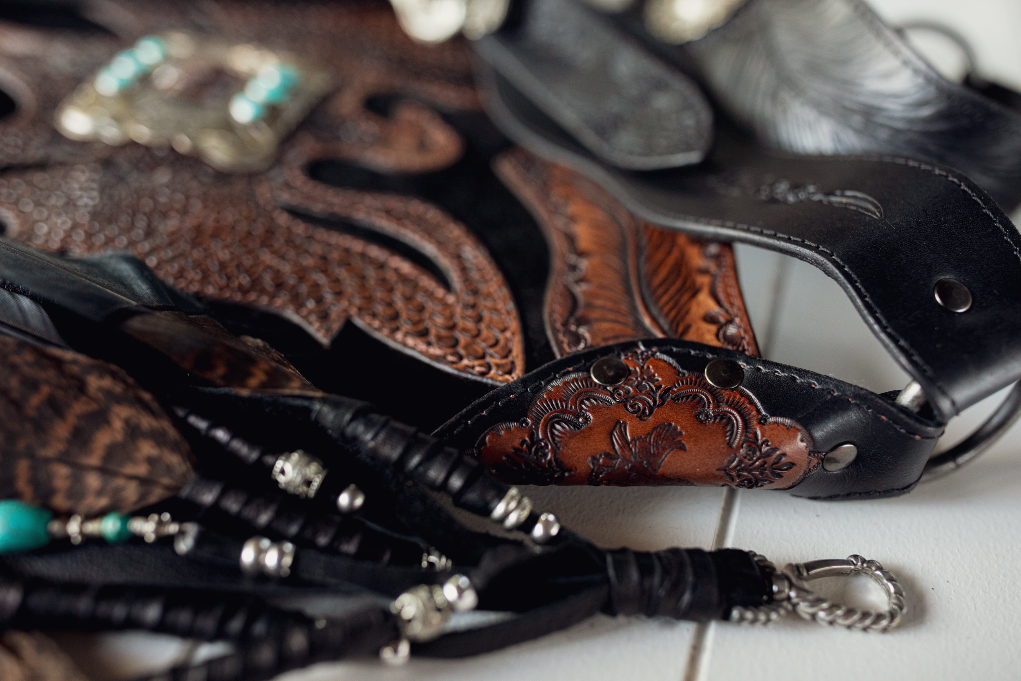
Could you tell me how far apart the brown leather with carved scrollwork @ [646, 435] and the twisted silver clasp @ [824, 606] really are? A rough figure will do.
around 4 centimeters
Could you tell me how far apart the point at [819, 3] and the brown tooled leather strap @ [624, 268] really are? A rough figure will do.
around 9 centimeters
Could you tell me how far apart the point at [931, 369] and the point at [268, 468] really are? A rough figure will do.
around 11 centimeters
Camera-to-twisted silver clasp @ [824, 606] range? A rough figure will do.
around 16 centimeters
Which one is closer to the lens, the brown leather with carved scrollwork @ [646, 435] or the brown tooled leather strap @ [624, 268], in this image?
the brown leather with carved scrollwork
